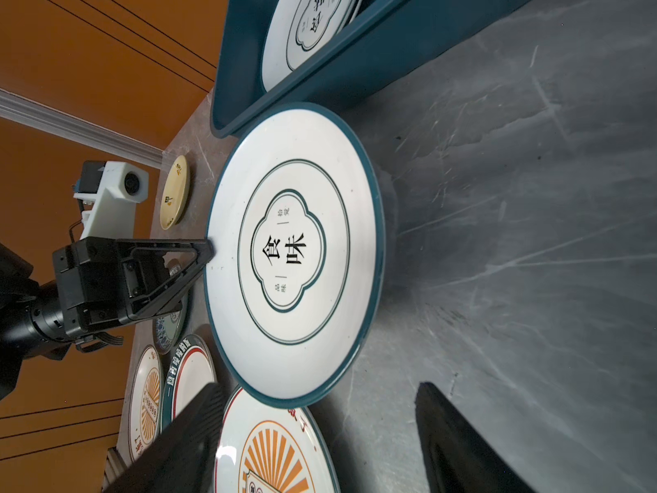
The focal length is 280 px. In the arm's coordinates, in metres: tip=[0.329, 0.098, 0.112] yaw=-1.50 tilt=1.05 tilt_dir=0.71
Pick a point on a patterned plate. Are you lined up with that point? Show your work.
Patterned plate: at (273, 456)
Going straight down, the gripper lands at: (440, 368)
Error right in the picture ≈ -0.159 m
Error up in the picture ≈ -0.080 m
Picture right, in the arm's axes = (cos(yaw), sin(yaw)) = (cos(-1.50), sin(-1.50)) = (0.071, -0.997)
Picture up, in the arm's axes = (-sin(yaw), cos(yaw)) = (0.997, 0.071)
Move = error right * picture right + error up * picture up = -0.159 * (0.071, -0.997) + (-0.080) * (0.997, 0.071) = (-0.091, 0.153) m
New position = tip + move = (0.329, 0.098) + (-0.091, 0.153) = (0.238, 0.251) m
Length of the move = sqrt((-0.091)^2 + 0.153^2) = 0.178 m
Lined up (within 0.02 m)? 0.178 >= 0.02, so no
